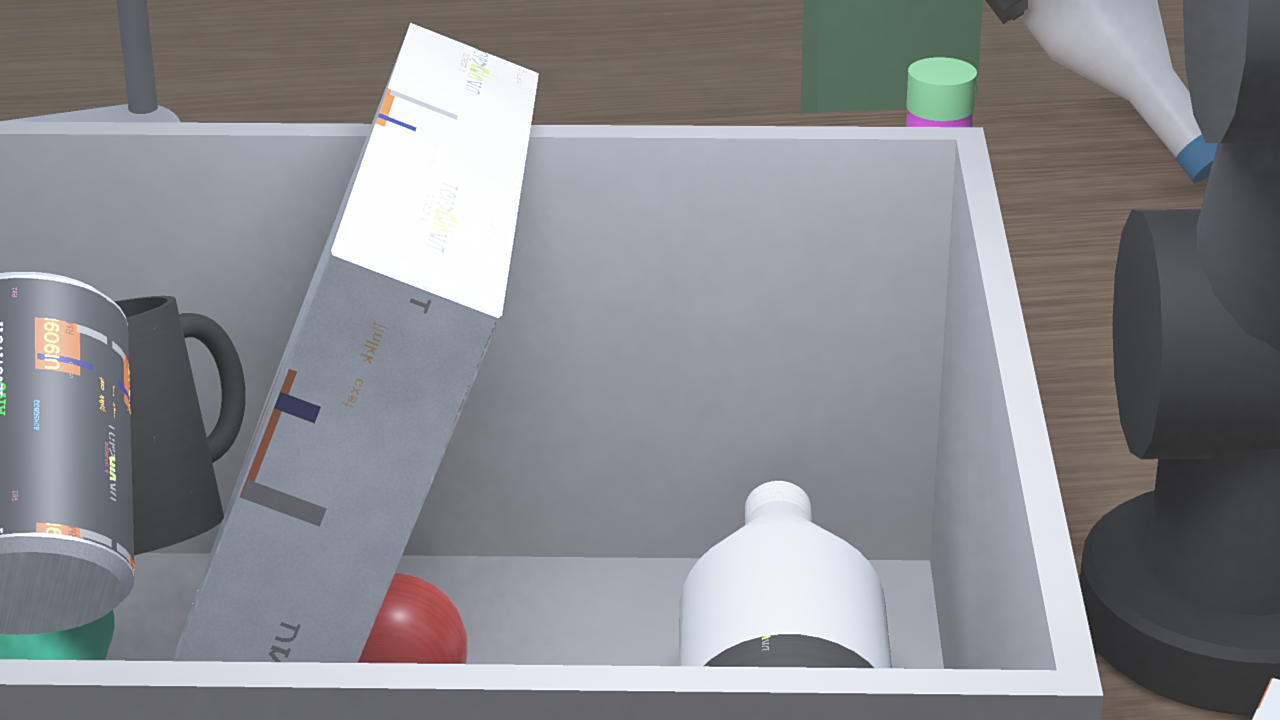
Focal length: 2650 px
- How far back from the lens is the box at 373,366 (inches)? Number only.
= 33.8
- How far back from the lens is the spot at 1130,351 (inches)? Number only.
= 44.6
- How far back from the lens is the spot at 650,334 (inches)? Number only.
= 46.4
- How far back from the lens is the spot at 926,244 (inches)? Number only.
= 45.4
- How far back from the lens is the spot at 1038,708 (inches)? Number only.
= 31.3
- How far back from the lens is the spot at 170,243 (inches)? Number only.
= 45.7
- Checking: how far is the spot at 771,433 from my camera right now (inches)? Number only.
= 47.4
